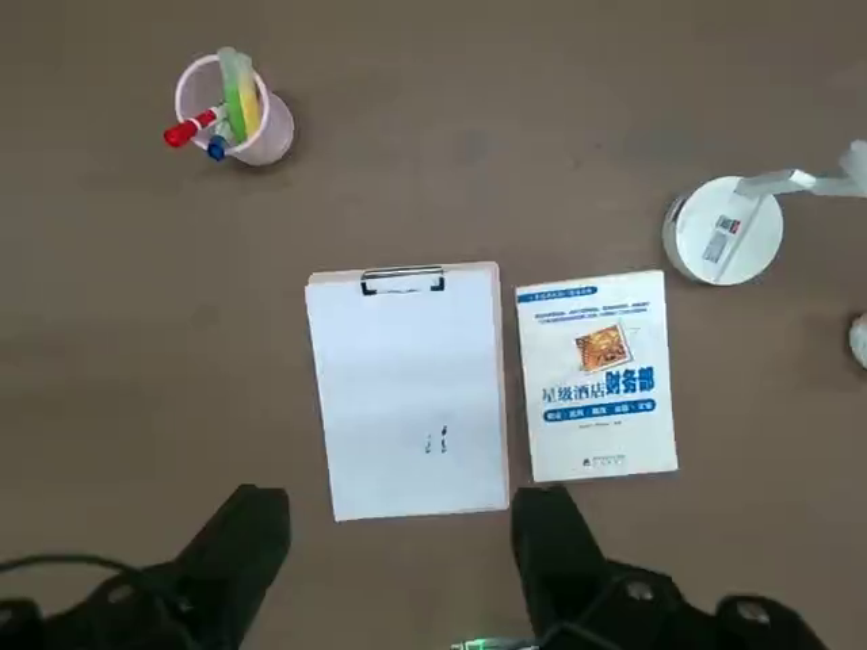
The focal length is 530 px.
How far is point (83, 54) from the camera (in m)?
0.58
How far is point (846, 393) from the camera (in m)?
0.63
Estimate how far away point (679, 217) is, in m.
0.56
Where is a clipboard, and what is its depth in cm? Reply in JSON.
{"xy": [404, 389], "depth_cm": 62.8}
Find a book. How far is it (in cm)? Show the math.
Pixel: (595, 375)
Opposite edges: (588, 277), (606, 477)
Span in pixels = √((606 − 588)² + (477 − 277)²) = 201 px
Actual span ≈ 24.4 cm
Distance = focal length × actual span / span in pixels = 530 × 24.4 / 201 = 64.3 cm
